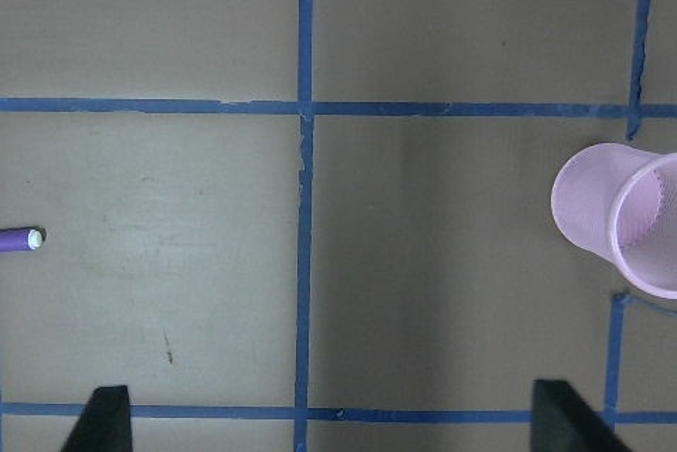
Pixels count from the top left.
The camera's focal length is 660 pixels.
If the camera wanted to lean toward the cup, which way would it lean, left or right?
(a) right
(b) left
(a) right
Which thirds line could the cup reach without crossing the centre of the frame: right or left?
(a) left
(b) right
(b) right
